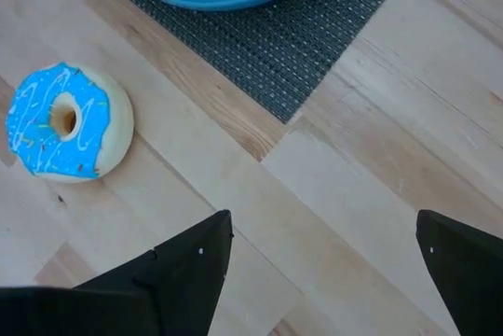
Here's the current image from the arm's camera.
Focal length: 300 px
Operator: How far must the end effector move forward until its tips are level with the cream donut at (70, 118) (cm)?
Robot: 11.4
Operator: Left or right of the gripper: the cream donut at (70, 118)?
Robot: left
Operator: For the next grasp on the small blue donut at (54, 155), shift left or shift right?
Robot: left
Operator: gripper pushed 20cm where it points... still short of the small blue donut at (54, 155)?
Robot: Nope.
